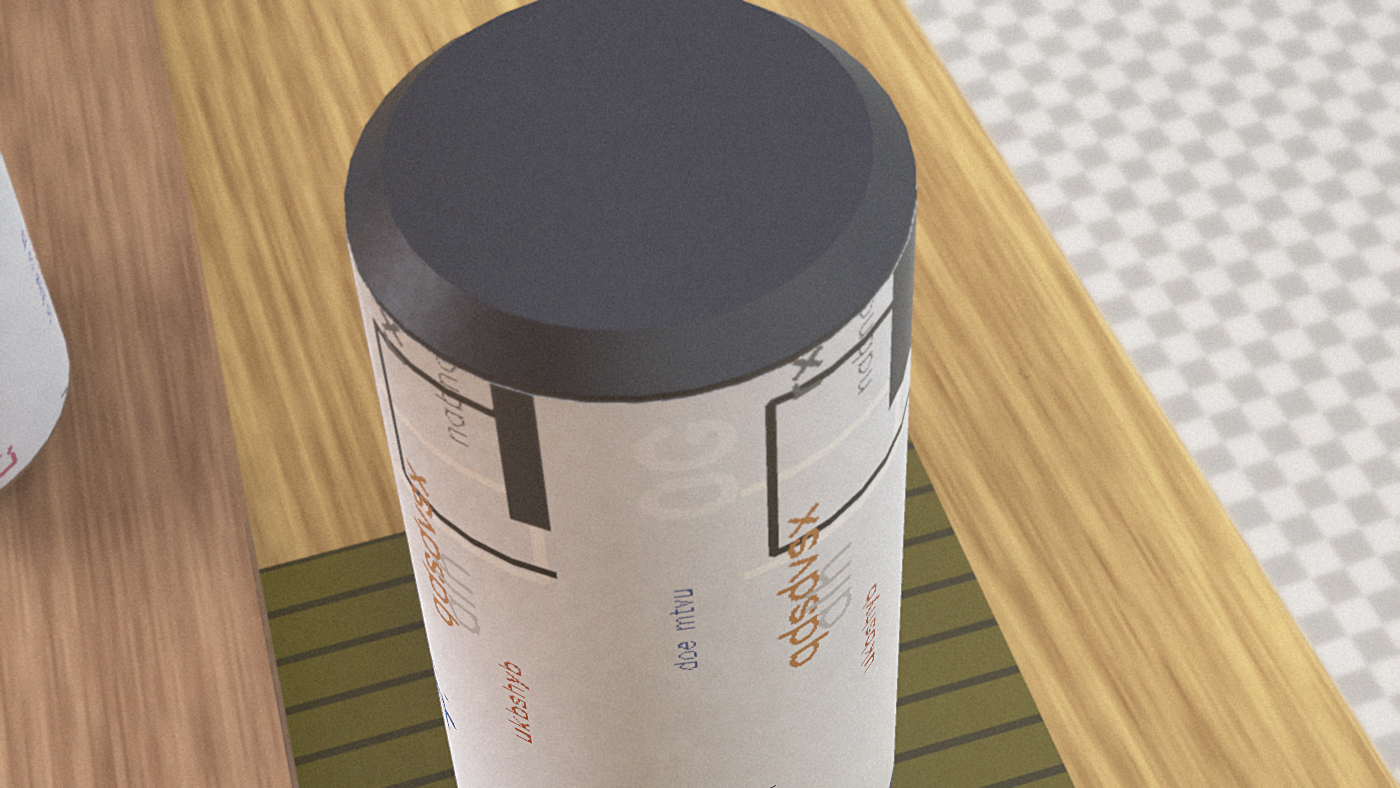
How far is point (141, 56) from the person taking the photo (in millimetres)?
420

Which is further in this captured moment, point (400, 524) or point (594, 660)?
point (400, 524)

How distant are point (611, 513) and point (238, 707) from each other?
0.397ft

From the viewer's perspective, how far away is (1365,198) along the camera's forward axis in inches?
55.95

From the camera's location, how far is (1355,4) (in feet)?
5.004

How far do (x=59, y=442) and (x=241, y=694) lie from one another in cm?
5.4

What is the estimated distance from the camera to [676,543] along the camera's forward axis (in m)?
0.236

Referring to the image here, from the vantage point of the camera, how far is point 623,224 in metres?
0.227

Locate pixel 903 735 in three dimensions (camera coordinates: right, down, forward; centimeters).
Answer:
(2.8, 4.7, 34.9)

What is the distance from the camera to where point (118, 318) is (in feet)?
1.254

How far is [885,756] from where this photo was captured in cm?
29.5

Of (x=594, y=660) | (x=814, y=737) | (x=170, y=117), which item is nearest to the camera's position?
(x=594, y=660)

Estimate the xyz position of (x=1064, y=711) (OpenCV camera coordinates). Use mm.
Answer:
(50, 44, 351)

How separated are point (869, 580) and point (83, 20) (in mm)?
221

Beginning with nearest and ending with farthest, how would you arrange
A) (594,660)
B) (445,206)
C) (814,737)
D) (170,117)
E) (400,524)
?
(445,206) < (594,660) < (814,737) < (400,524) < (170,117)

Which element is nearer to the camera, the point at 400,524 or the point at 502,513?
the point at 502,513

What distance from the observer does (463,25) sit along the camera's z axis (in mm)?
446

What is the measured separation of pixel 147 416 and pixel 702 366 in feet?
0.558

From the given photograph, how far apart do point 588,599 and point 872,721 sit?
5.2cm

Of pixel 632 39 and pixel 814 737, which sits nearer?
pixel 632 39

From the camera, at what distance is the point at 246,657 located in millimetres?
341

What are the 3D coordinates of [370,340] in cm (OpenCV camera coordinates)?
(-3.1, -0.5, 23.9)

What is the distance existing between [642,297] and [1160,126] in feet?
4.199
